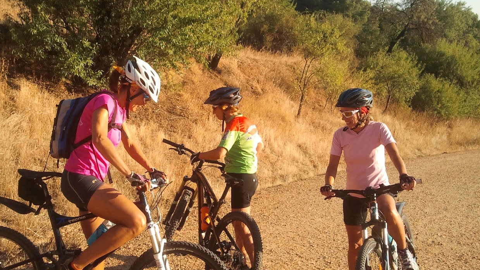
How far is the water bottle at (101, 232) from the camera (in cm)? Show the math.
Edge pixels: (87, 243), (112, 222)
Physical span: about 25.7 cm
Span in pixels = sqrt((112 - 87)^2 + (243 - 222)^2) = 33 px
Focal length: about 440 px
Distance = focal length * physical span / span in pixels = 440 * 25.7 / 33 = 342.7 cm
